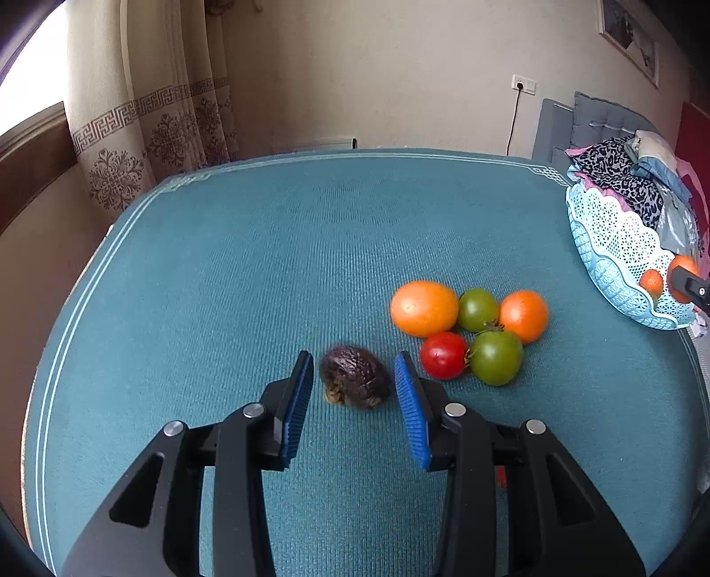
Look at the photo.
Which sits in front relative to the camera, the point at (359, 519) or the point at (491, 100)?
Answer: point at (359, 519)
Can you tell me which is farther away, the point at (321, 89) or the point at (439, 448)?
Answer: point at (321, 89)
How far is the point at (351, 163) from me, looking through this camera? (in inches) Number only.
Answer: 14.3
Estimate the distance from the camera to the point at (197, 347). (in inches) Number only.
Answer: 6.5
